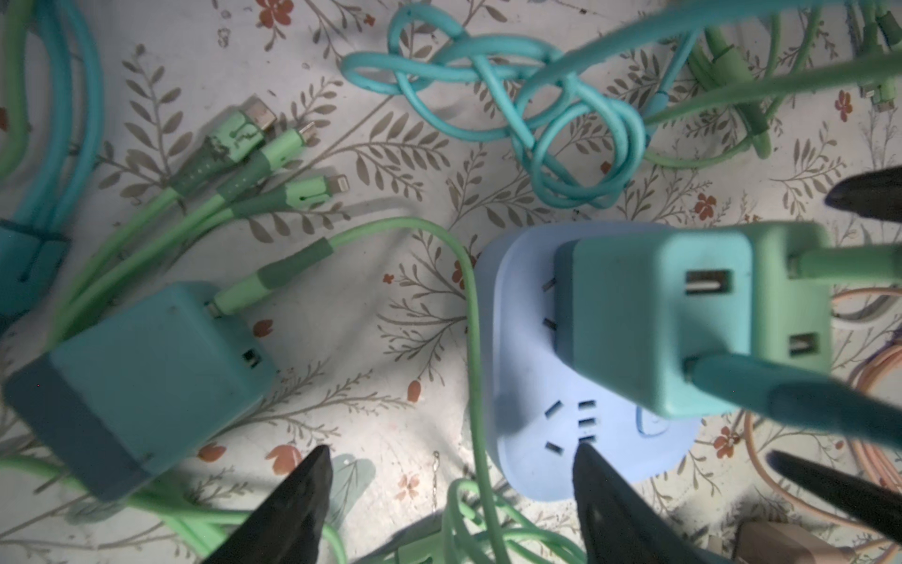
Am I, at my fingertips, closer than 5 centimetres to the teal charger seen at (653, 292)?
no

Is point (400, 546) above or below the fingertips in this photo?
below

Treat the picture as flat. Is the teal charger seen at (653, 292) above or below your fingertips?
above

